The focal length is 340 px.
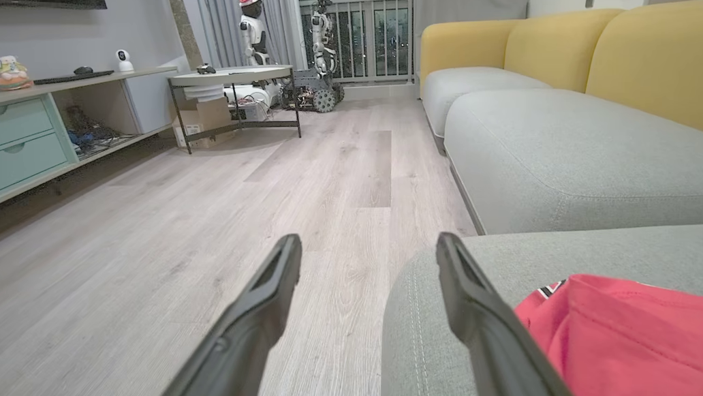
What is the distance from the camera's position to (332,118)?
9.366ft

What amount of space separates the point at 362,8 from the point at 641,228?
3.75 m

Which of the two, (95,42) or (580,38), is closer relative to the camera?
(580,38)

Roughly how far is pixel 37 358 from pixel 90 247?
532 millimetres

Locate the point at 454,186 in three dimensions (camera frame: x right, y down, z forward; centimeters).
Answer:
(43.4, -4.7, 142.2)

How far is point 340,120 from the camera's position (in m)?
2.73

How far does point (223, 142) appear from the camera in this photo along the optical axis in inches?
93.71

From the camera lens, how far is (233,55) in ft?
11.38

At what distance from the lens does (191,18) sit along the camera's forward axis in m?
3.05

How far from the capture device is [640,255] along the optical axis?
36.4 centimetres

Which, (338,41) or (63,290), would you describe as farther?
(338,41)

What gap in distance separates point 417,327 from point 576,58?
1.68 m

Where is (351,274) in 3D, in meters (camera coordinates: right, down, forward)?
(0.000, 0.212, 0.949)

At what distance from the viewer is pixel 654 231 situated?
417 millimetres

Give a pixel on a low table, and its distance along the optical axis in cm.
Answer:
[229,77], 202.6 cm

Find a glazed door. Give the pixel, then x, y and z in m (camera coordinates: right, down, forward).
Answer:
(366, 26), at (0.166, -1.838, 3.606)

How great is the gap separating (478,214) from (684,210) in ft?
1.53

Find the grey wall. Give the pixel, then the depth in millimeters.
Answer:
[101, 26], 2124 millimeters

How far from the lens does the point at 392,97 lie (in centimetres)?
352.2

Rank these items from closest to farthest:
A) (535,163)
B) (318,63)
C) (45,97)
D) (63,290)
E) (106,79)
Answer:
(535,163) → (63,290) → (45,97) → (106,79) → (318,63)
